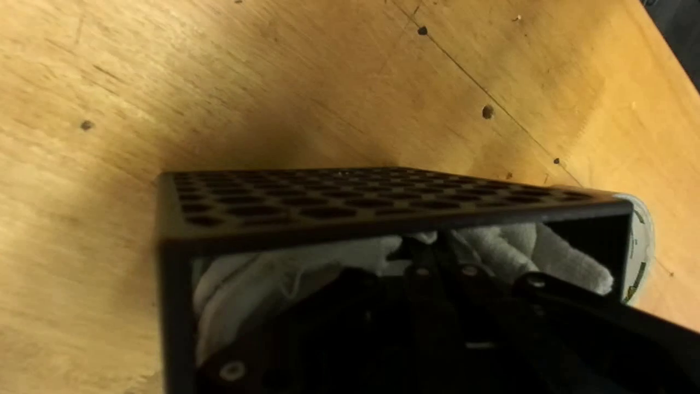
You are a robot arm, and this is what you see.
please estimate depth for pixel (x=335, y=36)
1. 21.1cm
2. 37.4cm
1
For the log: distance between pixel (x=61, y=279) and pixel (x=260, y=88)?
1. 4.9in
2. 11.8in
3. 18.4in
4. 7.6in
1
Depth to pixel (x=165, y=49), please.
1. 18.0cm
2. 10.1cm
1
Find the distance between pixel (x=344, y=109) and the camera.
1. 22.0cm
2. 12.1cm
1
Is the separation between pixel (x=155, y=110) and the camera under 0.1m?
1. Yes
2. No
2
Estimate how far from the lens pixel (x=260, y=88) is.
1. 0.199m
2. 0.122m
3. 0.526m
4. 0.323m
1
